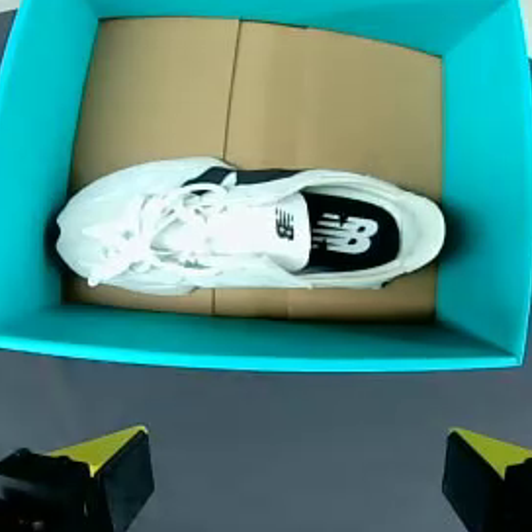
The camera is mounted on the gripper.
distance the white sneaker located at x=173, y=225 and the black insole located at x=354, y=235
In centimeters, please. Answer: Looks like 13.8 centimeters.
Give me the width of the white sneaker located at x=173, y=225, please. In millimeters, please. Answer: Approximately 79 millimeters.
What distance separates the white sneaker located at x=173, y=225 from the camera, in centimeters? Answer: I'd say 26.5 centimeters.
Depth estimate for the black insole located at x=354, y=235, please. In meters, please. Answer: The depth is 0.318 meters.
